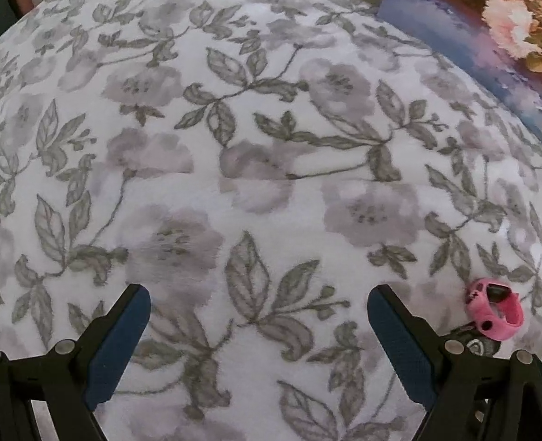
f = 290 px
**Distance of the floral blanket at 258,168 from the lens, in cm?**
18.6 centimeters

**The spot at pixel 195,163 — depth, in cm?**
18.2 centimeters

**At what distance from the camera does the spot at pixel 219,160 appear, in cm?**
18.5 centimeters

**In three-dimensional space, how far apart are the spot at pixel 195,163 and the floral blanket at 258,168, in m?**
0.043 meters

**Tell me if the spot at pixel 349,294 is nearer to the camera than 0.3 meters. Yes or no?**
Yes

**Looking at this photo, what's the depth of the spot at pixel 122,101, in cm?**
19.4 centimeters

